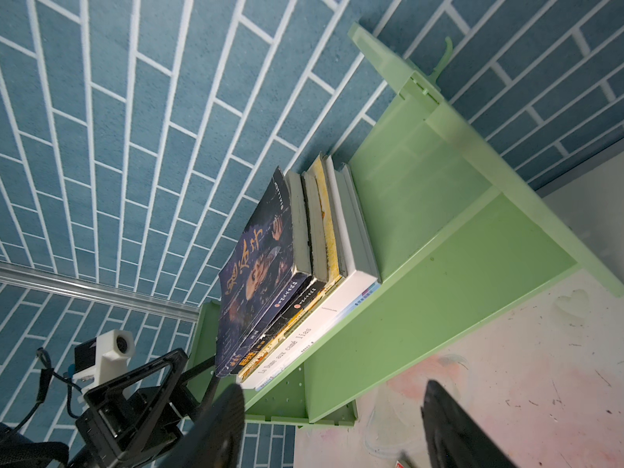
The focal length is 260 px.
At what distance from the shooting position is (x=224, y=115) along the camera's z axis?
0.350 m

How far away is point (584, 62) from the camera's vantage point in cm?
28.9

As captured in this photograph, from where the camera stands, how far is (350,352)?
45.8cm

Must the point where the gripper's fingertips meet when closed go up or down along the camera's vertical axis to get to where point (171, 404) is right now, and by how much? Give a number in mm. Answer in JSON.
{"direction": "down", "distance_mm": 114}

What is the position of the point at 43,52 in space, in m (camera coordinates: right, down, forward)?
(-0.285, -0.179, 0.304)

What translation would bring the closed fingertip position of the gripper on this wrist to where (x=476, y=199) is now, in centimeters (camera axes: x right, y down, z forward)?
(10.7, -7.5, 8.1)

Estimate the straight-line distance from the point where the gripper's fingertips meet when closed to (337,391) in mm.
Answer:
415

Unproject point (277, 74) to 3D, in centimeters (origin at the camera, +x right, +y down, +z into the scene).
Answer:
(-3.9, -17.1, 31.2)

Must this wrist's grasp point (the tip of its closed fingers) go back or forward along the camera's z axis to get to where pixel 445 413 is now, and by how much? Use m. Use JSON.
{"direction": "back", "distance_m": 0.021}

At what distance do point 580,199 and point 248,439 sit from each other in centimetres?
87.5

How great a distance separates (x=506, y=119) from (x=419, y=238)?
262 mm

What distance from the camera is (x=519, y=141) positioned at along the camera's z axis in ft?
1.189

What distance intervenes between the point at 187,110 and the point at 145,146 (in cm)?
9.3

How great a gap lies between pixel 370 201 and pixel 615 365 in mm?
319

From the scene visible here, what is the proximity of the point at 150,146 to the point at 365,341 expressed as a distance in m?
0.428

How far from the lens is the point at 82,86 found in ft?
1.076

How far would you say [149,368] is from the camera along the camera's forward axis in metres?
0.246

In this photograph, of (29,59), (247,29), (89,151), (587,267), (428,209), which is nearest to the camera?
(428,209)

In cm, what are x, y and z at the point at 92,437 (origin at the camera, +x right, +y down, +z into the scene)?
(-19.1, 16.6, 23.5)

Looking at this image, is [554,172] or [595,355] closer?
[595,355]

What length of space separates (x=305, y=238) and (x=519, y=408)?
0.358m

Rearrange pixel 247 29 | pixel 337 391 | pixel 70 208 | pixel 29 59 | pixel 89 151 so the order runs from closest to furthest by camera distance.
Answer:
pixel 247 29
pixel 29 59
pixel 89 151
pixel 337 391
pixel 70 208

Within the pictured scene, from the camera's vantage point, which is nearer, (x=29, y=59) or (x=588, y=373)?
(x=588, y=373)

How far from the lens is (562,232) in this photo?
191mm

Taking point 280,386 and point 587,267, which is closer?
point 587,267

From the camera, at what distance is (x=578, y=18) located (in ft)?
0.855

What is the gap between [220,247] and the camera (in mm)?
576
